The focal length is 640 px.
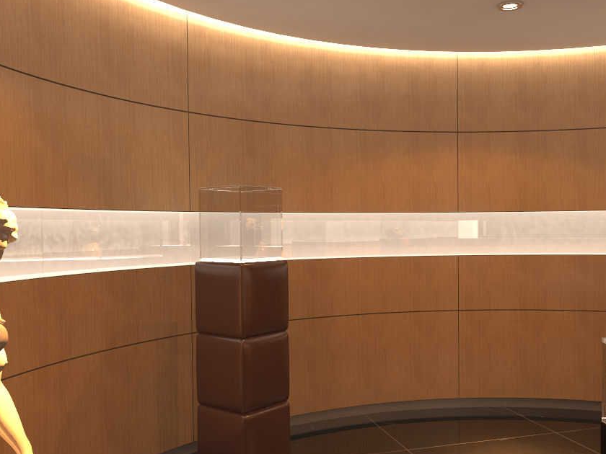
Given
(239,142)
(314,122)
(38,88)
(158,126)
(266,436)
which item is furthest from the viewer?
(314,122)

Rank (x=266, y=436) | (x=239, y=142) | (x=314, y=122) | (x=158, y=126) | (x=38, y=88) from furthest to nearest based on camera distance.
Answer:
(x=314, y=122) > (x=239, y=142) > (x=158, y=126) > (x=266, y=436) > (x=38, y=88)

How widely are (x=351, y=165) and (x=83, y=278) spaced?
2.61 m

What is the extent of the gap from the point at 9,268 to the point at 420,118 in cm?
378

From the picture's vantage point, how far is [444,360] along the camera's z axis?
5.91 metres

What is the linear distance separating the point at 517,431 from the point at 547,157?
2.47 m

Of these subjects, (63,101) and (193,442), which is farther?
(193,442)

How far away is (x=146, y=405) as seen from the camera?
4.51 meters

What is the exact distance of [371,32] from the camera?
17.2 feet

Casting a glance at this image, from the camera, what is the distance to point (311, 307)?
18.2ft

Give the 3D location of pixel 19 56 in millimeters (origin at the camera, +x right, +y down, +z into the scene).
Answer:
(-1558, -936, 3607)

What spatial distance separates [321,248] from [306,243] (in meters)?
0.15

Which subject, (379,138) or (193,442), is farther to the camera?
(379,138)

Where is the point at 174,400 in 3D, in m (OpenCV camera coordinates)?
(-0.95, 1.28, 4.72)

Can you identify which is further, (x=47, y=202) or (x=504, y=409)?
(x=504, y=409)

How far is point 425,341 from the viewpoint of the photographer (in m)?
5.89

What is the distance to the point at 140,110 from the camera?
4507 mm

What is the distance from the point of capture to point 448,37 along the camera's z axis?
211 inches

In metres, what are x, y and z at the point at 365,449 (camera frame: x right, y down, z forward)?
(0.48, 1.72, 4.89)

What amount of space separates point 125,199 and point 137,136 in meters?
0.45

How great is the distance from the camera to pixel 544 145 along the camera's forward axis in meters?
5.85

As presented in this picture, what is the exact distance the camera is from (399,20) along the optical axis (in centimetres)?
494

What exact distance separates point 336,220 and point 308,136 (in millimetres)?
772
